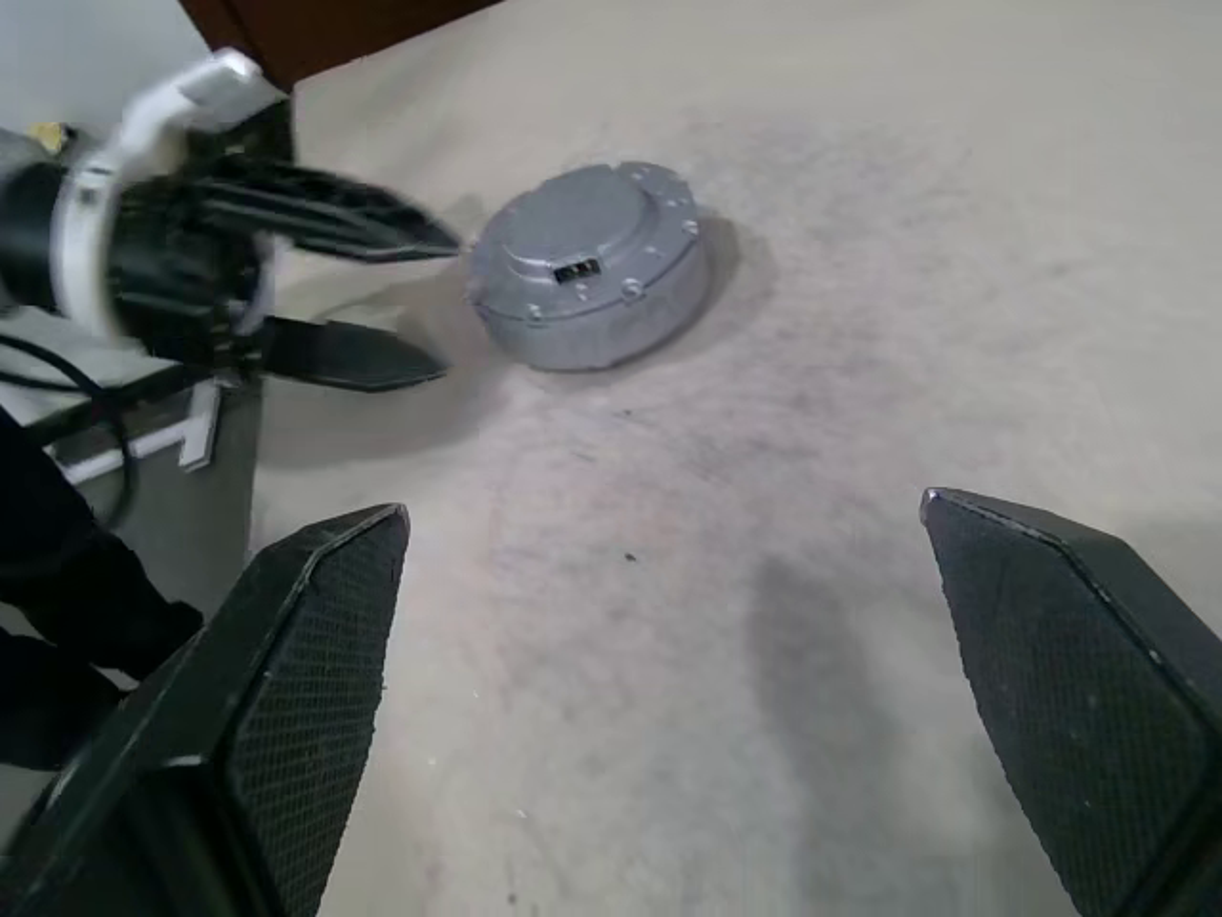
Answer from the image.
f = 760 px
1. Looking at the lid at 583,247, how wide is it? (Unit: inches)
3.4in
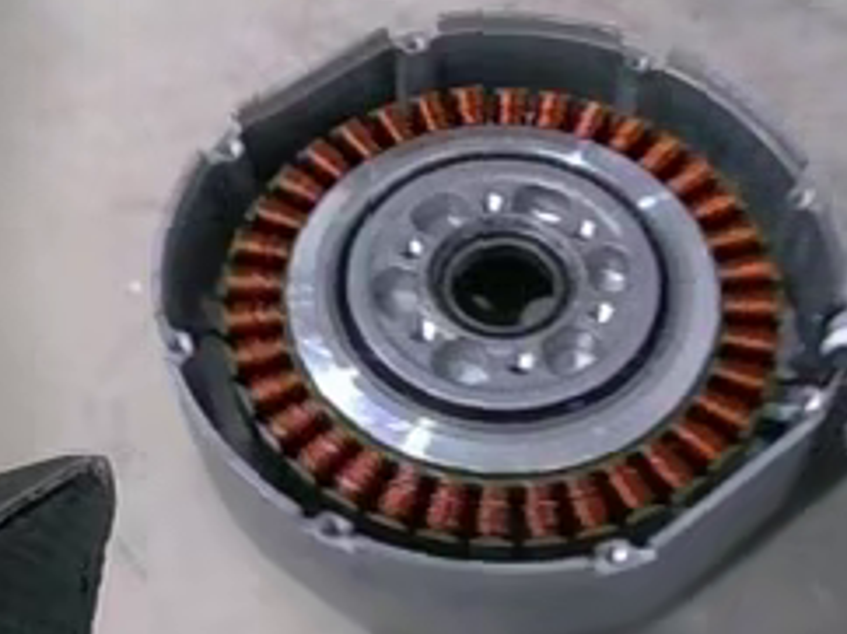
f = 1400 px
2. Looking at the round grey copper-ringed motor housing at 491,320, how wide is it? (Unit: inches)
3.6in
